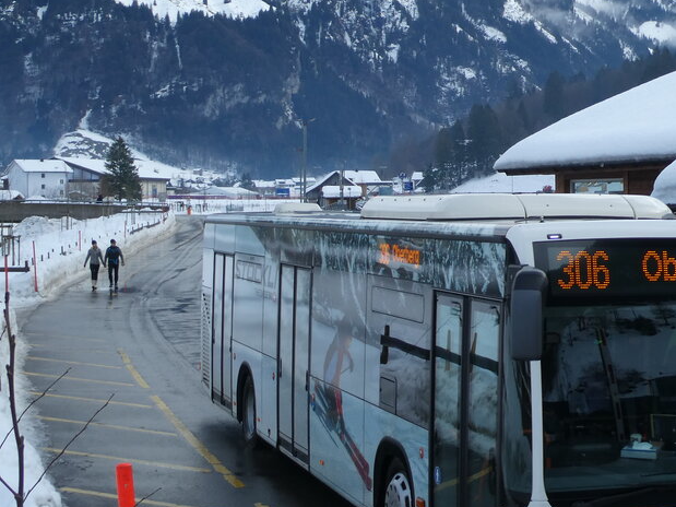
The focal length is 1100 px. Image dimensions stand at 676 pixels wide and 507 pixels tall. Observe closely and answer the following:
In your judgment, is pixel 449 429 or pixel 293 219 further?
pixel 293 219

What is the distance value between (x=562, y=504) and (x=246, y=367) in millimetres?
7939

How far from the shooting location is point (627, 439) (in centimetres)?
709

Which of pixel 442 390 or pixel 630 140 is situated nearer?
pixel 442 390

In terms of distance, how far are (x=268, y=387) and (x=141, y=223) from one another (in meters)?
65.1

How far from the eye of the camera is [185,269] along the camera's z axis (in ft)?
153

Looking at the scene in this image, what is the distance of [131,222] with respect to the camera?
3068 inches

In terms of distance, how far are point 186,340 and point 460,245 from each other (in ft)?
61.1

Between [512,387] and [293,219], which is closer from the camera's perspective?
[512,387]

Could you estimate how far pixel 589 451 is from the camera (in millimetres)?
7030

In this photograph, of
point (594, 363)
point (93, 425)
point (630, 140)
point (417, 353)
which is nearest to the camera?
point (594, 363)

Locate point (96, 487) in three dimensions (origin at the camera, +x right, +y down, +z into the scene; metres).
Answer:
(-2.66, 2.60, 12.71)

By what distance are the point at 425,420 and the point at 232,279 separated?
6978 millimetres

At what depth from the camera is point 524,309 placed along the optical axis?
6.62m

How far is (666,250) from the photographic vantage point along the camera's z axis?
7.35m

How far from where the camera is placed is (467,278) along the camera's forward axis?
25.9 ft

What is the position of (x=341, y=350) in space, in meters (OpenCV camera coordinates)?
(0.04, 0.92, 10.66)

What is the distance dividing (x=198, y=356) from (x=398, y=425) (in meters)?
15.0

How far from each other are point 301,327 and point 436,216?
10.7ft

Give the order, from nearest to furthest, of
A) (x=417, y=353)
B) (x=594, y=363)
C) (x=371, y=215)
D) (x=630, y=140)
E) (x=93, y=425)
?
(x=594, y=363), (x=417, y=353), (x=371, y=215), (x=93, y=425), (x=630, y=140)

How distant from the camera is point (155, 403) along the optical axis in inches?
714

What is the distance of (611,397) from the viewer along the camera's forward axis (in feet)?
23.2

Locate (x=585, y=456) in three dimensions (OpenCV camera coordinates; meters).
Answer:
(1.59, 1.30, 7.02)
